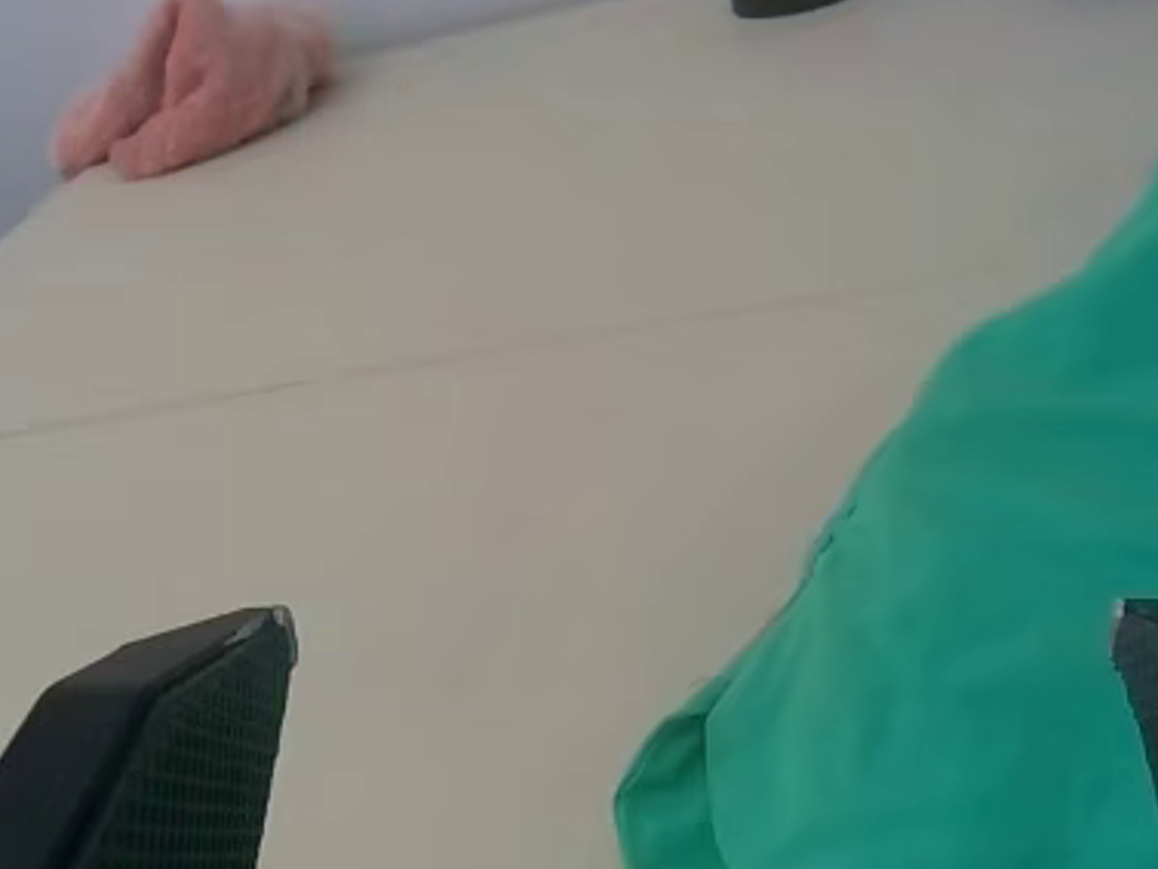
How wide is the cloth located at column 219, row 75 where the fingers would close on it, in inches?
2.9in.

